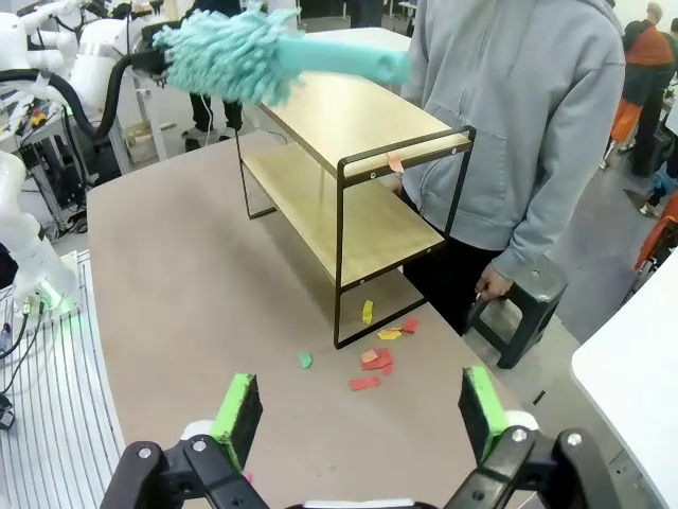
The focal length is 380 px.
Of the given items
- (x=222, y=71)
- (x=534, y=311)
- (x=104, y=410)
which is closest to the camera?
(x=222, y=71)

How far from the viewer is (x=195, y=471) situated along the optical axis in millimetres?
84

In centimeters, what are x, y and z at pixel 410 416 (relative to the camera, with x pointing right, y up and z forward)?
(11.3, -23.9, 55.9)

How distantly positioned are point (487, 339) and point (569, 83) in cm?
124.2

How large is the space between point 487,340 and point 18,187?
172.6 cm

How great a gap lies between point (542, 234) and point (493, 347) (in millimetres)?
995

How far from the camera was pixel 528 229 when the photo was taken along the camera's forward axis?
73.8 centimetres

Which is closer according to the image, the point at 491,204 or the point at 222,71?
the point at 222,71

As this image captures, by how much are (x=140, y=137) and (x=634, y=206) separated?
13.366ft

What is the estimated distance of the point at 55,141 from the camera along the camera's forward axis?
7.172 ft

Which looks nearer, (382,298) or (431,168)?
(382,298)

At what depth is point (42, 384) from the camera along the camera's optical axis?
685mm

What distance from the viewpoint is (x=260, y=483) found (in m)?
0.48

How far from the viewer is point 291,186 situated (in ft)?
2.27

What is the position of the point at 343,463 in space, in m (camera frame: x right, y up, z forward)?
(0.008, -0.293, 0.508)

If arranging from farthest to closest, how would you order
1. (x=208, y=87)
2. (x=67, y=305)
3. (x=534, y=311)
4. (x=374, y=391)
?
1. (x=534, y=311)
2. (x=67, y=305)
3. (x=374, y=391)
4. (x=208, y=87)

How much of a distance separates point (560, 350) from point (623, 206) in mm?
1799

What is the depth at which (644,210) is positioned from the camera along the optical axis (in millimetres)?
2406

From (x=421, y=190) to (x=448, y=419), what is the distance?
505 millimetres

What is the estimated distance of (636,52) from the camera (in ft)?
6.92

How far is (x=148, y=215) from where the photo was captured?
2.890ft

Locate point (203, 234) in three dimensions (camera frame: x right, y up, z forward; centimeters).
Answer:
(-30.5, 6.5, 83.3)

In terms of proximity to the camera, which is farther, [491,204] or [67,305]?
[67,305]
